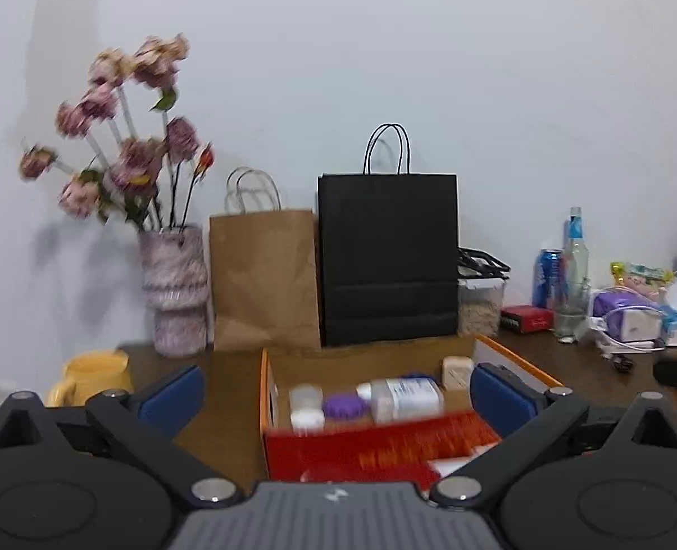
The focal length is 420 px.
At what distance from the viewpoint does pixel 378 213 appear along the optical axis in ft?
2.442

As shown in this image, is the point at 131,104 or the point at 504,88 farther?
the point at 504,88

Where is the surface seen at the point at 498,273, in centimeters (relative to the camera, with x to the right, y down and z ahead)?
(31.9, -0.1, 79.5)

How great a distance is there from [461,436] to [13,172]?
1044mm

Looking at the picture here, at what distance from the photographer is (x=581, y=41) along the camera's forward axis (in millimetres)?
824

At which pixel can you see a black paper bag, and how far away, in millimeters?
(389, 260), 756 millimeters

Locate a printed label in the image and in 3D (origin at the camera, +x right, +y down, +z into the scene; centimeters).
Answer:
(405,398), at (8.1, 14.8, 48.6)

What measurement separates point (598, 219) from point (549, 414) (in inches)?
40.63

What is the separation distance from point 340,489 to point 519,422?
6.6cm

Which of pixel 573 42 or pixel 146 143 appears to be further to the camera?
pixel 573 42

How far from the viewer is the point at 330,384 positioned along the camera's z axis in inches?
23.64

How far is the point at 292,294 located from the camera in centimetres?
78.0

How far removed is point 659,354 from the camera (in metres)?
0.613

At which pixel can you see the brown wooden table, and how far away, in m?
(228, 412), 0.539 m

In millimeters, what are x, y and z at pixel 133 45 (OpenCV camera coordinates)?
(-450, -501, 739)

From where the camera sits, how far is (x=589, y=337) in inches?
28.15

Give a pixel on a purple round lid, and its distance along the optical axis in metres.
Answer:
[344, 406], 0.520 metres

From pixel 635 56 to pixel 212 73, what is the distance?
1.122 m

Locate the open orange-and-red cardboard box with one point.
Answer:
[279, 395]

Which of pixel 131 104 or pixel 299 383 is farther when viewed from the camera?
pixel 131 104

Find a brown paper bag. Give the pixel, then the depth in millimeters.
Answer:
(262, 277), 784 millimeters

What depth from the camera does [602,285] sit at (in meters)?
0.930

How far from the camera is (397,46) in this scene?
2.605 ft
